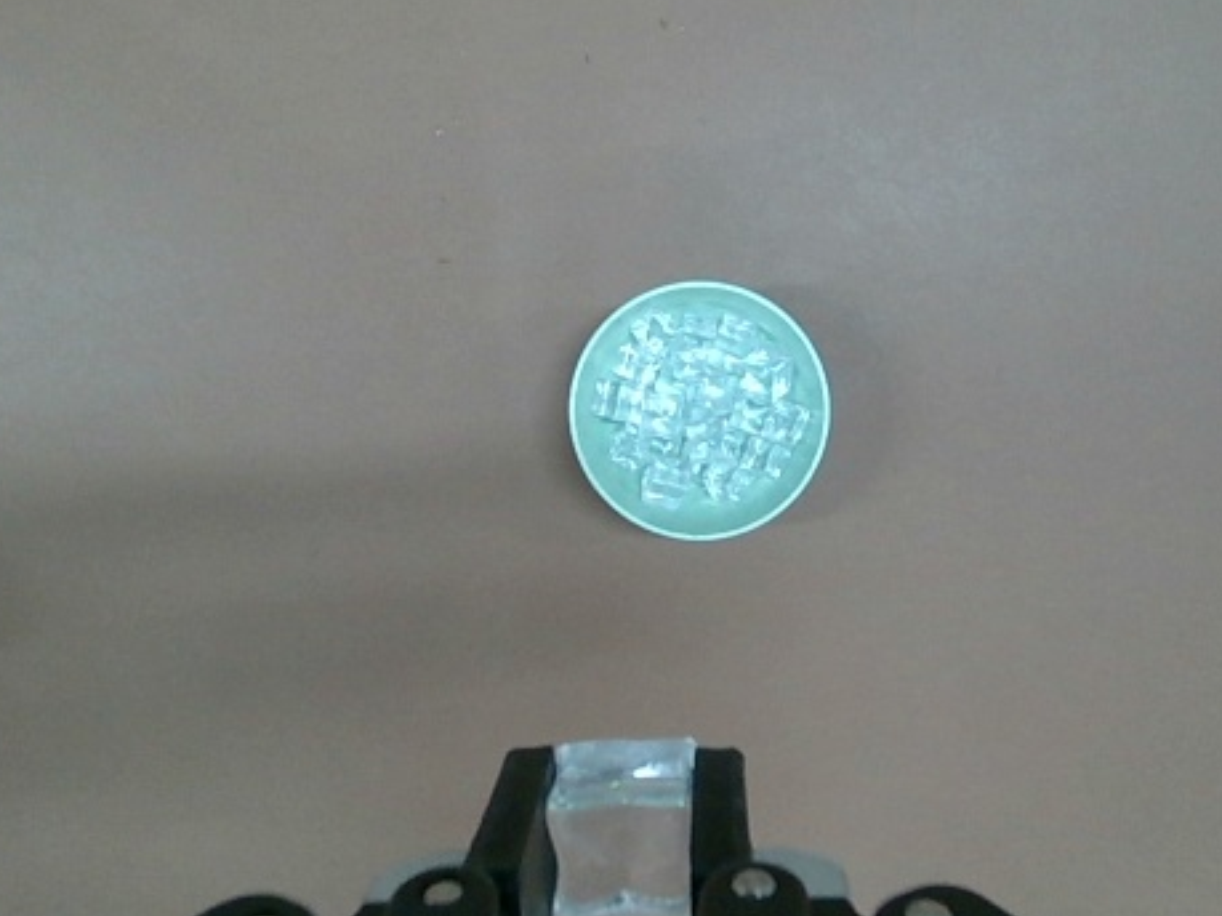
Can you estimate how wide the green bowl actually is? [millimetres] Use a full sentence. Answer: The green bowl is approximately 136 millimeters in width.
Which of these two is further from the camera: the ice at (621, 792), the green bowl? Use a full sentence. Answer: Out of the ice at (621, 792) and the green bowl, the one further from the camera is the green bowl.
